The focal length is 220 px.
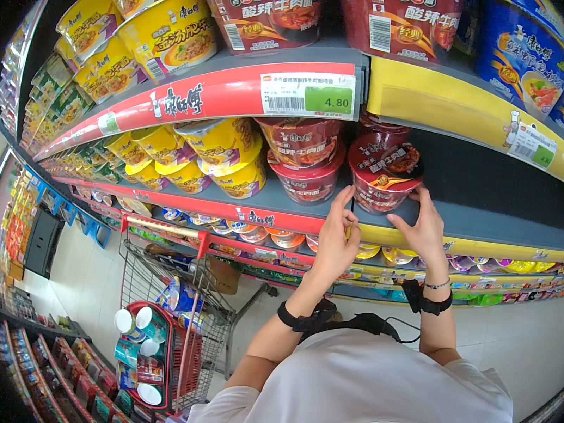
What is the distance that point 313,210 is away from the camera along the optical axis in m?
0.42

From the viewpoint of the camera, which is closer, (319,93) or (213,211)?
(319,93)

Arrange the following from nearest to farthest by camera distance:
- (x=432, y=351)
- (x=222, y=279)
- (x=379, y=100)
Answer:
(x=379, y=100)
(x=432, y=351)
(x=222, y=279)

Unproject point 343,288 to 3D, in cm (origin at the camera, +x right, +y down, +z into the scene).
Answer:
(32.4, 41.3, 108.1)

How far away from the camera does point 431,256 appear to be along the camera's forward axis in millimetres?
287

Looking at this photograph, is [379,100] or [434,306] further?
[434,306]

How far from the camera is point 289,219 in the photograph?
43.1 cm

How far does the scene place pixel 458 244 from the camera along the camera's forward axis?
1.082 feet

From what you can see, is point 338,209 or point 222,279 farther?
point 222,279

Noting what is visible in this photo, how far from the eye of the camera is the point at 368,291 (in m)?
1.00

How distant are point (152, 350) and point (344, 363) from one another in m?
0.78

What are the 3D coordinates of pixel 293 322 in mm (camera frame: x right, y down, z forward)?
(17, 186, 330)

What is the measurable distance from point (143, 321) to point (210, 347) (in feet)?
1.29

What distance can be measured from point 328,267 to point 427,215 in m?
0.19

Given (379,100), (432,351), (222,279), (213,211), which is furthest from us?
(222,279)

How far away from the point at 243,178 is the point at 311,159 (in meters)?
0.15

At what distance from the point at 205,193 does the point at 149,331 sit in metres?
0.59

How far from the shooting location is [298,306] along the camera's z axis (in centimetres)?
33.0

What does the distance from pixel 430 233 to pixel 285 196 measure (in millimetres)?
288

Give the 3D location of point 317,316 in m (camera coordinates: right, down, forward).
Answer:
(0.062, 0.190, 0.355)

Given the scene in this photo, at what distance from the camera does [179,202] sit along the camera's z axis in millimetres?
520

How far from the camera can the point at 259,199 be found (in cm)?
45.6

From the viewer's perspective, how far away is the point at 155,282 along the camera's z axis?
2.942 feet
